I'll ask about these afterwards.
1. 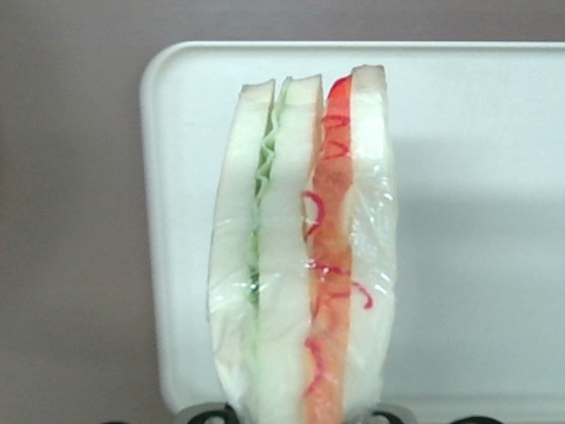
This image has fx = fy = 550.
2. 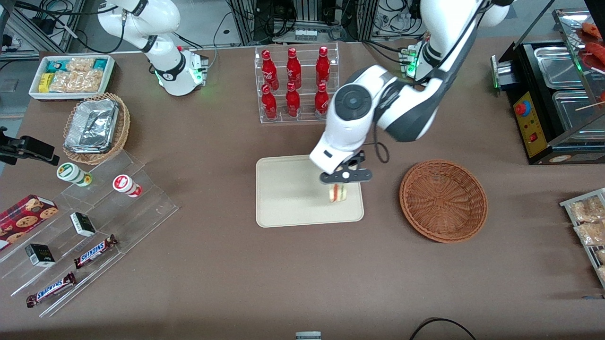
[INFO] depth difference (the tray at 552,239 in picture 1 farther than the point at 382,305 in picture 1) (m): 0.230
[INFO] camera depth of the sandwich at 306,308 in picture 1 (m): 0.131
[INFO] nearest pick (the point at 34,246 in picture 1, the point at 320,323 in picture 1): point at 320,323 in picture 1
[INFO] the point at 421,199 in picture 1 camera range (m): 0.365
